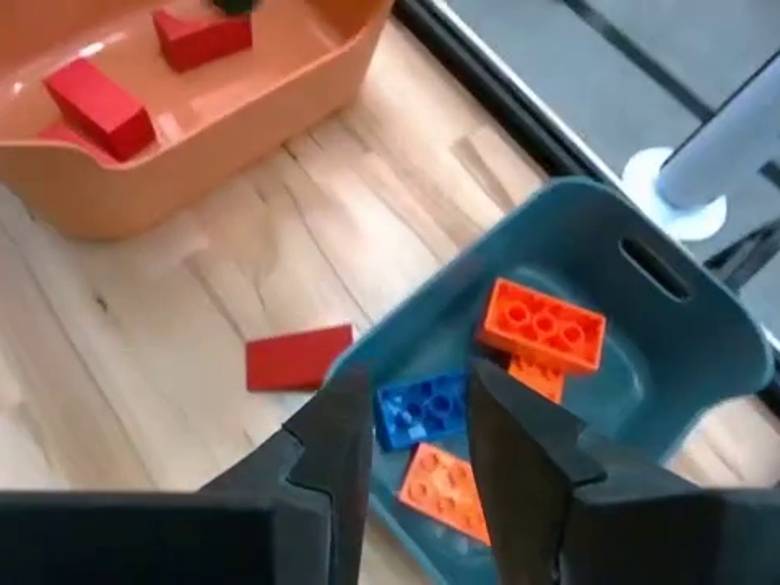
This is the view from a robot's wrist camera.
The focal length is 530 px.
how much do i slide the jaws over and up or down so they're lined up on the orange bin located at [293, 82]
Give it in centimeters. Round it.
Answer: Left 5 centimetres and up 7 centimetres.
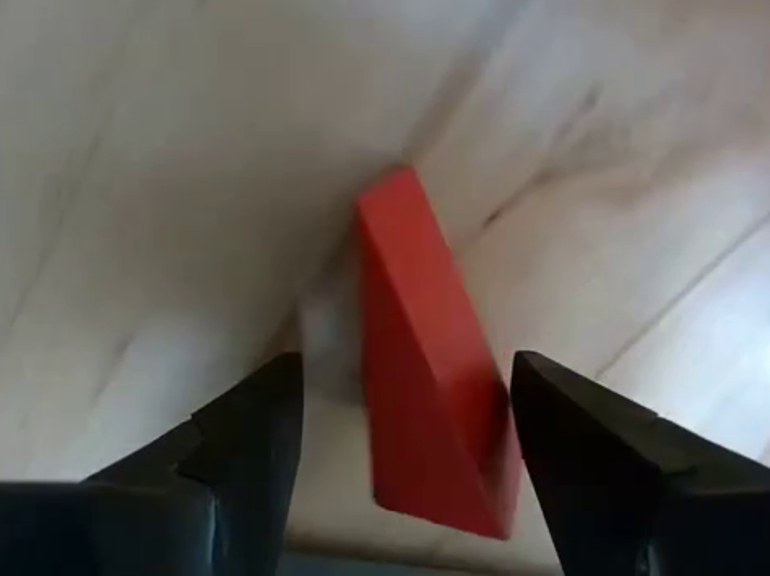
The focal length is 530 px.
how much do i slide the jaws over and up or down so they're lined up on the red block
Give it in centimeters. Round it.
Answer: Right 0 centimetres and up 1 centimetre.
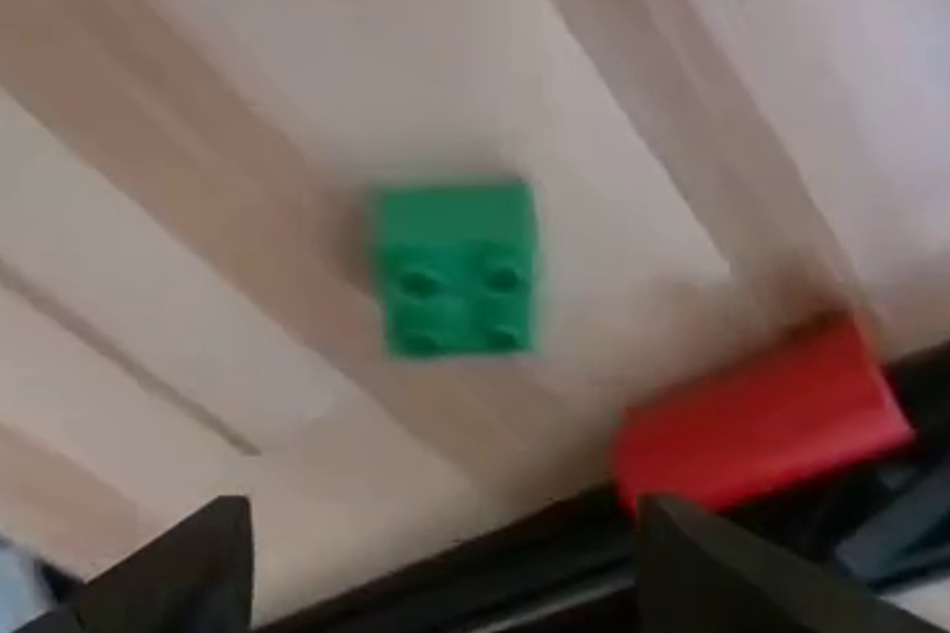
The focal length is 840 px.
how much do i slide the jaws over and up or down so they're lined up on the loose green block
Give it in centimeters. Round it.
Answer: Right 1 centimetre and up 2 centimetres.
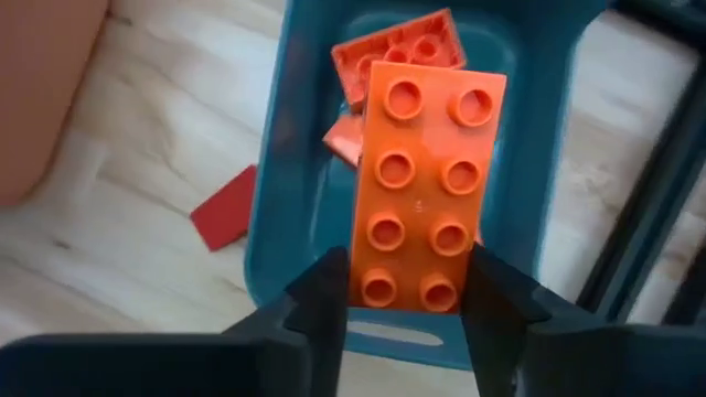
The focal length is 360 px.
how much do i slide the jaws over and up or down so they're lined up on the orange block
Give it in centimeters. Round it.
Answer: Right 1 centimetre and up 3 centimetres.
